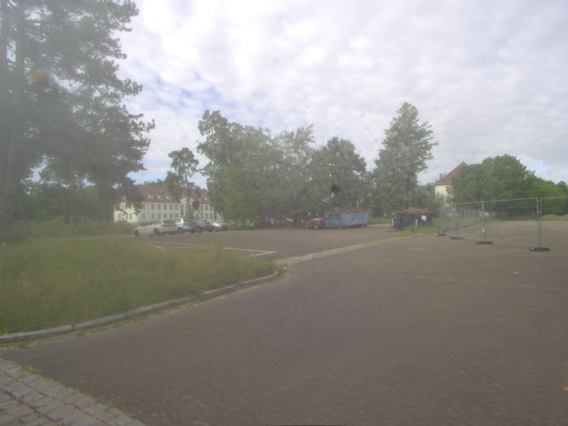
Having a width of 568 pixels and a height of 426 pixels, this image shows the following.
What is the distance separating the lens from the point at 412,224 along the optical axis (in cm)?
2852

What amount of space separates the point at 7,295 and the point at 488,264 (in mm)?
11379

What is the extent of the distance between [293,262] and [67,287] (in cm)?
708

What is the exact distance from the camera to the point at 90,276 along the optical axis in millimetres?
7184

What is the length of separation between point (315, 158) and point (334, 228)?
22.2ft

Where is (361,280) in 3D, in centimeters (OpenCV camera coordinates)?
(184, 153, 811)

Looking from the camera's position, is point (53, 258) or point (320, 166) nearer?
point (53, 258)

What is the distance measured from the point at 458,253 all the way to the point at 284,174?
27.2 m

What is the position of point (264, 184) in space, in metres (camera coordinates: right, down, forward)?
(-2.18, -3.18, 40.58)

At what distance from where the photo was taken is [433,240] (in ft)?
64.9

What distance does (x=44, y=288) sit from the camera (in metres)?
6.83

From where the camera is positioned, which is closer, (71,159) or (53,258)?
(53,258)

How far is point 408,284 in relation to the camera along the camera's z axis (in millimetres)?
7432

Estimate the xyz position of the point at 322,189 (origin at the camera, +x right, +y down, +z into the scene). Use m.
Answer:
(3.86, -2.25, 34.67)

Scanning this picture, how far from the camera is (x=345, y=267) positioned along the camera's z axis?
33.7ft

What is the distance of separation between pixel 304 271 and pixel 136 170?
19.5m

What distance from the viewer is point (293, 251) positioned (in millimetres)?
15029

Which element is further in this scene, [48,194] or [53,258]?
[48,194]

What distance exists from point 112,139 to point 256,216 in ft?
59.9

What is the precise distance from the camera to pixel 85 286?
20.5ft

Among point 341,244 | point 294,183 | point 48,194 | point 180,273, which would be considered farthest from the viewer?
point 48,194

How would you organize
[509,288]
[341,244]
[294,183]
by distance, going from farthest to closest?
[294,183] > [341,244] > [509,288]

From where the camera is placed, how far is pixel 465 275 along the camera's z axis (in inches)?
332
